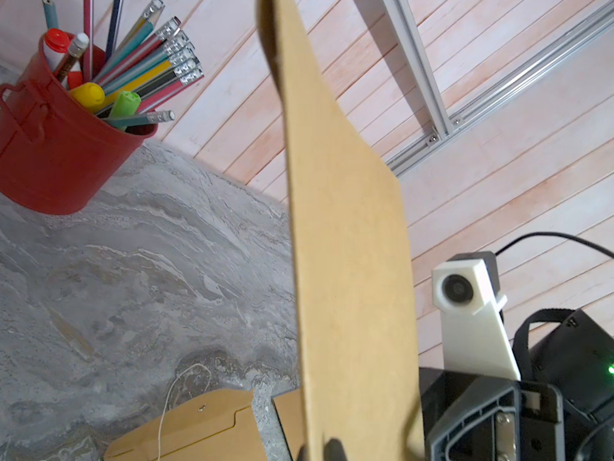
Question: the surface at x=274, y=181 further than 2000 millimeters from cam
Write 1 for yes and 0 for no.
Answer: 0

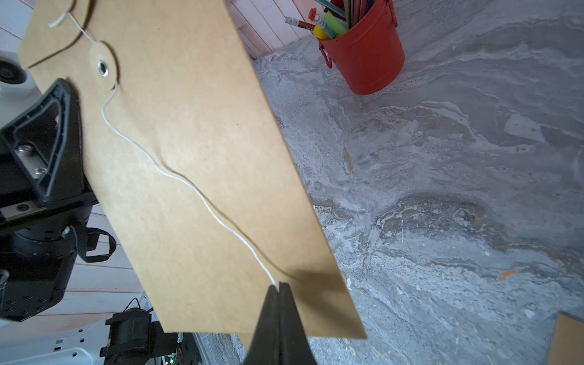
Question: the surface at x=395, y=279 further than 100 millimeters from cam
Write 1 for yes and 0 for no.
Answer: 1

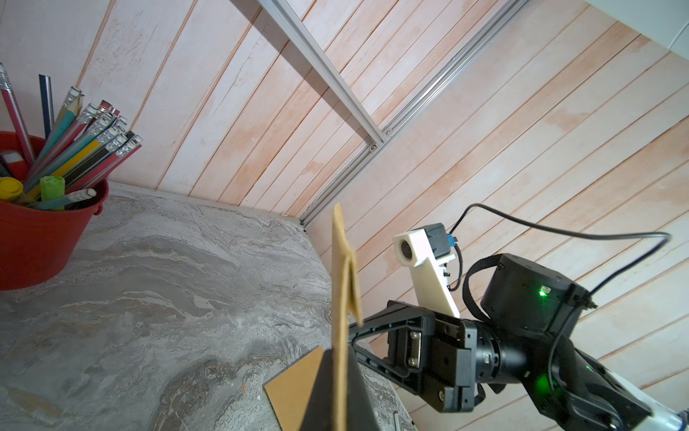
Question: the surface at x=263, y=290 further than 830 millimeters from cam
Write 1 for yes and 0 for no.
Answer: 0

